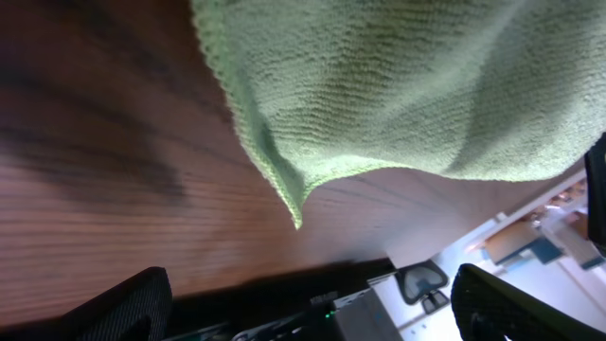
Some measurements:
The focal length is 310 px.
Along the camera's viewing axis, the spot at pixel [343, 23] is 0.069 meters out.
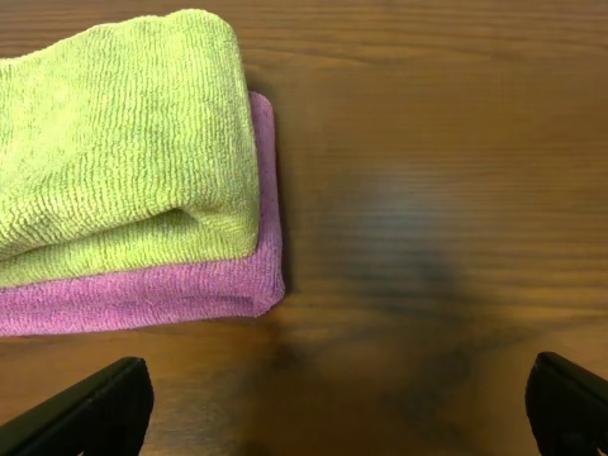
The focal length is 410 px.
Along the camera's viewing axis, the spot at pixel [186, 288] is 0.171 meters out.
